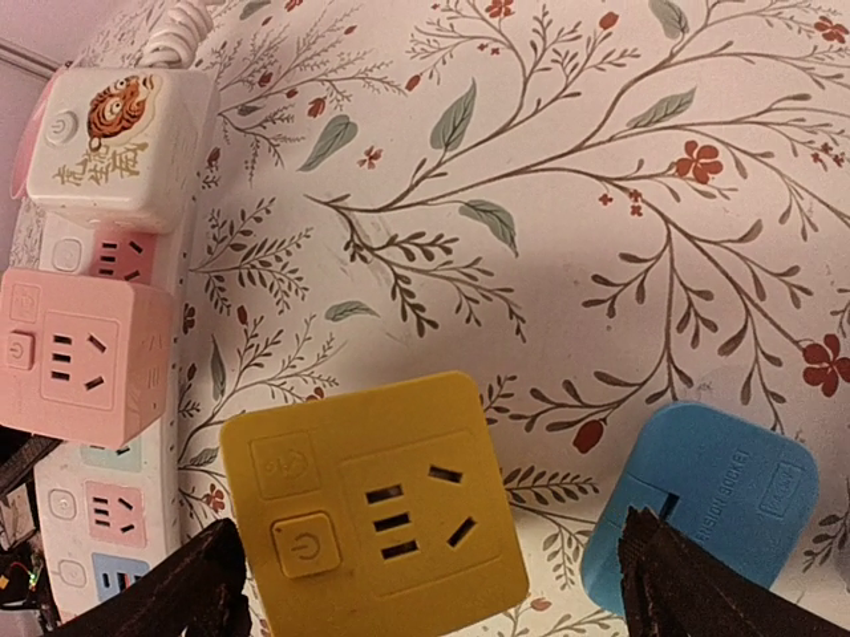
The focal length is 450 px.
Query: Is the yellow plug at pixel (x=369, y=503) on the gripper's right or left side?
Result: left
